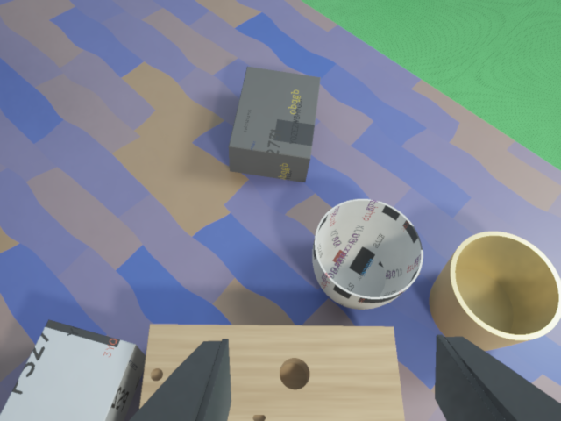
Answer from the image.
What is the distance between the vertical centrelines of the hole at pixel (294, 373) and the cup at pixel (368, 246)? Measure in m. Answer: 0.13 meters
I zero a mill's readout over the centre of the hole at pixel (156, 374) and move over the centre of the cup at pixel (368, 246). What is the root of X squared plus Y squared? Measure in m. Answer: 0.20 meters
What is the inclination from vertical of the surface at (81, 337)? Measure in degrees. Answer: 90°
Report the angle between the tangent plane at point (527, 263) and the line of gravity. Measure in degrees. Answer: 4°
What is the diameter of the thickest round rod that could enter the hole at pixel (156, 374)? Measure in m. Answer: 0.01 meters
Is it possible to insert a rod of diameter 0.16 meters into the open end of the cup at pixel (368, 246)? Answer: No
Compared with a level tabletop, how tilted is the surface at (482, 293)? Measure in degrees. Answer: 0°
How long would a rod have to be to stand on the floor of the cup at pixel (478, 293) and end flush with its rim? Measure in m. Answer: 0.07 meters
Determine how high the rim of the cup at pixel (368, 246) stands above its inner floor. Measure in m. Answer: 0.07 meters
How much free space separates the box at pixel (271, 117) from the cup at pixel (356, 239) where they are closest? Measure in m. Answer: 0.07 meters
